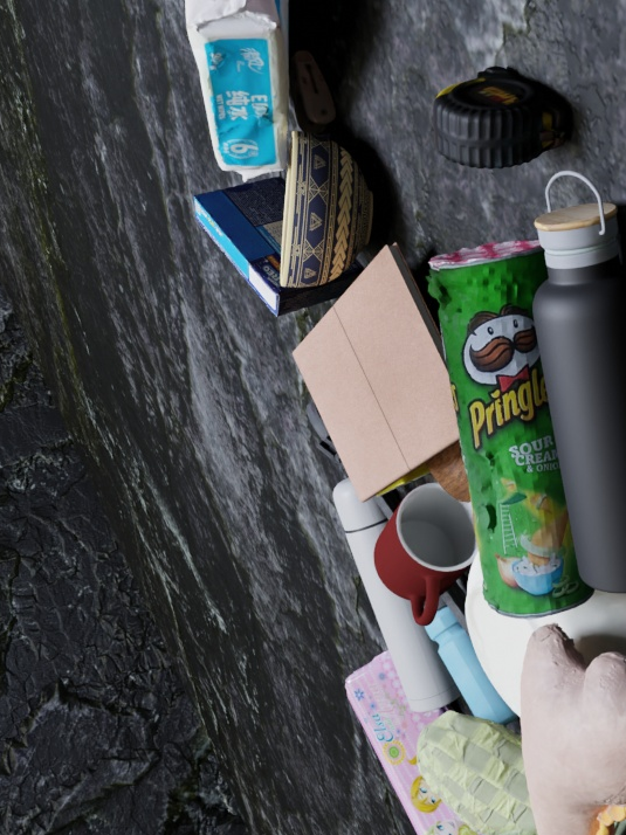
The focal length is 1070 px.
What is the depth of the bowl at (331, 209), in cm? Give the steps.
Edge pixels: (330, 140), (320, 286)
Actual span parallel to the image plane ≈ 10.8 cm
Span in the image = √((330 − 320)² + (286 − 140)²) = 146 px
Distance from the camera = focal length × actual span ÷ span in the image = 1070 × 10.8 ÷ 146 = 79.2 cm
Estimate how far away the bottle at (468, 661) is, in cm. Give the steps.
Edge pixels: (440, 600), (511, 722)
Actual span parallel to the image plane ≈ 12.1 cm
Span in the image = √((511 − 440)² + (722 − 600)²) = 141 px
Distance from the camera = focal length × actual span ÷ span in the image = 1070 × 12.1 ÷ 141 = 91.8 cm
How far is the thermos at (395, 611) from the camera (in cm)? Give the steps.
Edge pixels: (347, 479), (432, 710)
Actual span parallel to the image plane ≈ 22.7 cm
Span in the image = √((432 − 347)² + (710 − 479)²) = 246 px
Distance from the camera = focal length × actual span ÷ span in the image = 1070 × 22.7 ÷ 246 = 98.7 cm
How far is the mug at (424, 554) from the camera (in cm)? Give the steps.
Edge pixels: (457, 500), (394, 593)
Actual span parallel to the image plane ≈ 8.9 cm
Span in the image = √((457 − 394)² + (593 − 500)²) = 112 px
Distance from the camera = focal length × actual span ÷ span in the image = 1070 × 8.9 ÷ 112 = 85.0 cm
